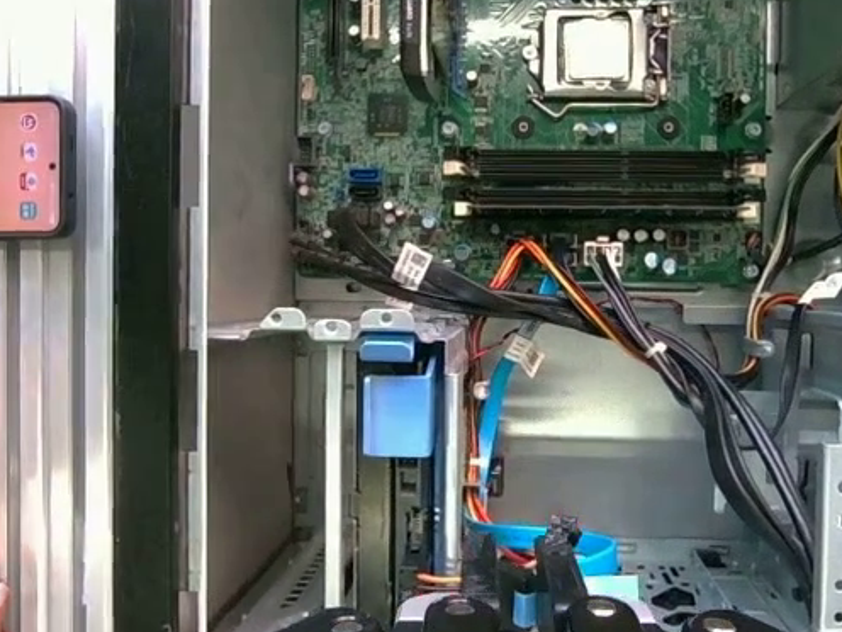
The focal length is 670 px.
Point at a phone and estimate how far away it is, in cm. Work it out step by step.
Position in the image: (4, 150)
Opposite edges: (5, 97), (5, 237)
Apparent span = 237 - 97 = 140 px
Actual span ≈ 7.8 cm
Distance = focal length * actual span / apparent span = 670 * 7.8 / 140 = 37.3 cm
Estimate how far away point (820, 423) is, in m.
0.333
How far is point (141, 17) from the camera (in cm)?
20.0
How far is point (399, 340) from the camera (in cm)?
21.3
